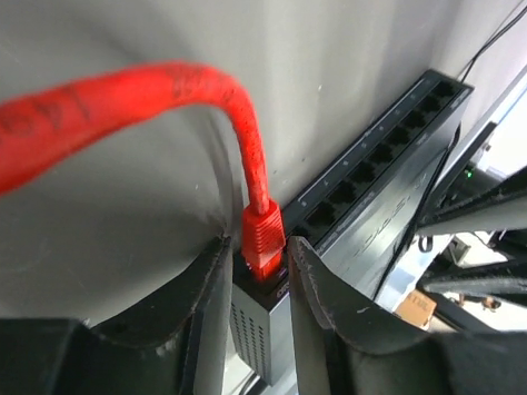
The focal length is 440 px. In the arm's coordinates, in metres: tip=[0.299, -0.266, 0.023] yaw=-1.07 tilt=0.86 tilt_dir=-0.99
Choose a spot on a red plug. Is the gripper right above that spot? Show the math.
Red plug: at (261, 225)
Spot straight below the gripper: (258, 248)
Error right in the picture ≈ -0.002 m
Error up in the picture ≈ 0.017 m
Picture right, in the arm's axes = (cos(yaw), sin(yaw)) = (cos(-1.07), sin(-1.07)) = (0.480, -0.877)
Picture up, in the arm's axes = (-sin(yaw), cos(yaw)) = (0.877, 0.480)
Move = error right · picture right + error up · picture up = -0.002 · (0.480, -0.877) + 0.017 · (0.877, 0.480) = (0.014, 0.010) m
Target = tip + move = (0.299, -0.266) + (0.014, 0.010) = (0.313, -0.256) m
Length of the move = √(0.014² + 0.010²) = 0.017 m
Lined up (within 0.02 m)? 0.017 < 0.02, so yes
